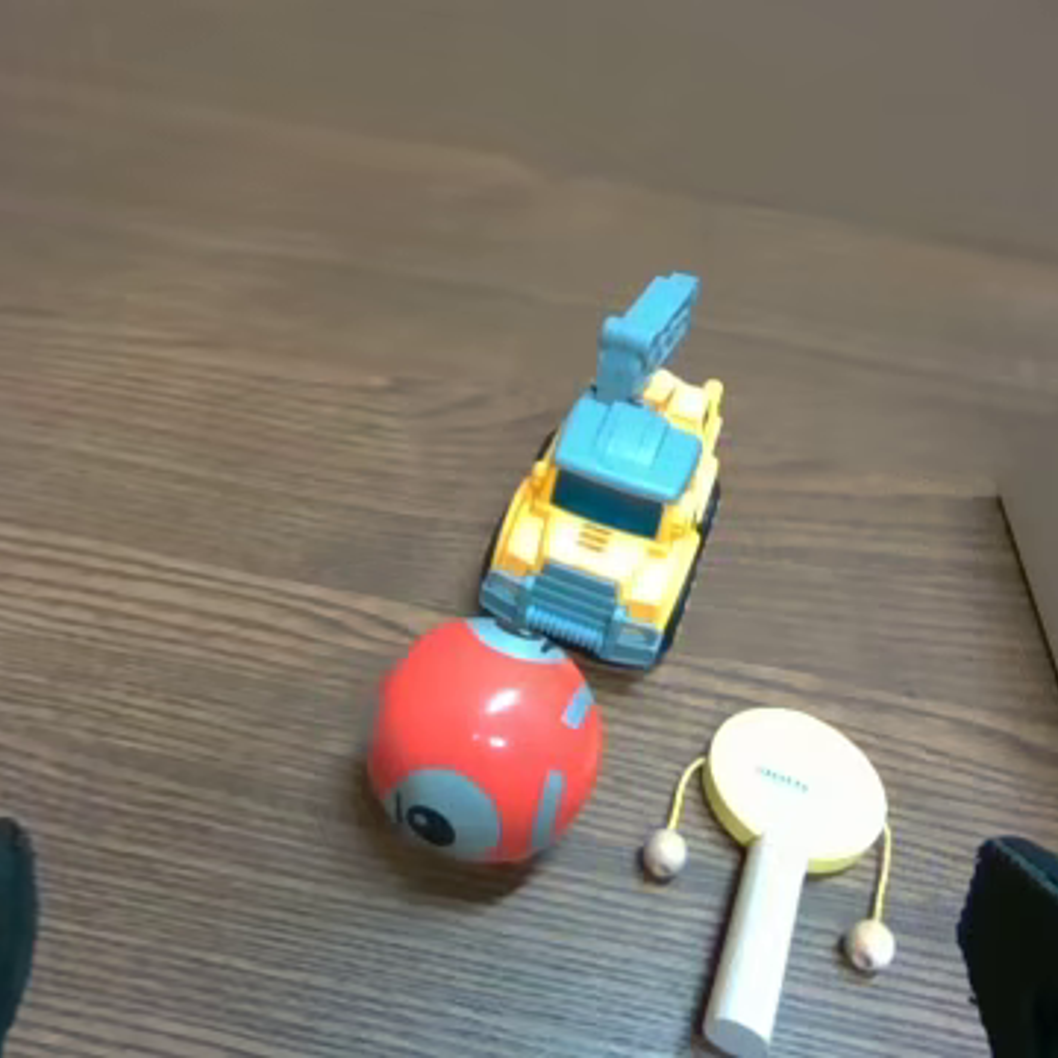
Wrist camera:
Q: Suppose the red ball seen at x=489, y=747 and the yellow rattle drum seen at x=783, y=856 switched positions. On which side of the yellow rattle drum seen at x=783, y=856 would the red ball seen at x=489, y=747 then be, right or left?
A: right
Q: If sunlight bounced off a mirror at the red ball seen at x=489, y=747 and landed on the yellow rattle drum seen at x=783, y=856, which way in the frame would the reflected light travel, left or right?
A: right
